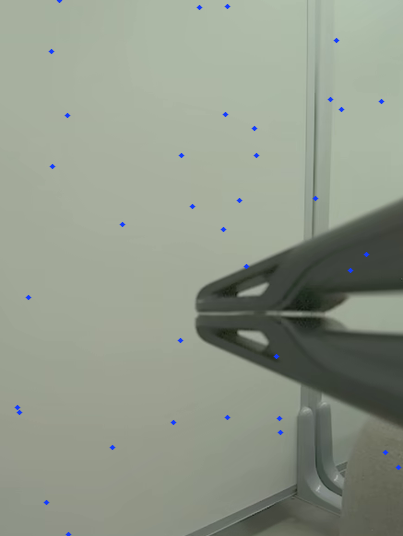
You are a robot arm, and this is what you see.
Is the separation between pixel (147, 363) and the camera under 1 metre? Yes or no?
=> yes
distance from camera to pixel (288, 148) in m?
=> Approximately 0.860 metres.
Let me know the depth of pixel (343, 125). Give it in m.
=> 0.951 metres, roughly.
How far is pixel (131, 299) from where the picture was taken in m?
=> Roughly 0.632 metres from the viewpoint.
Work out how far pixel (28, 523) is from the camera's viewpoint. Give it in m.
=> 0.520 metres.
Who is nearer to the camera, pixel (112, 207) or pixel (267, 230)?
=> Going with pixel (112, 207).
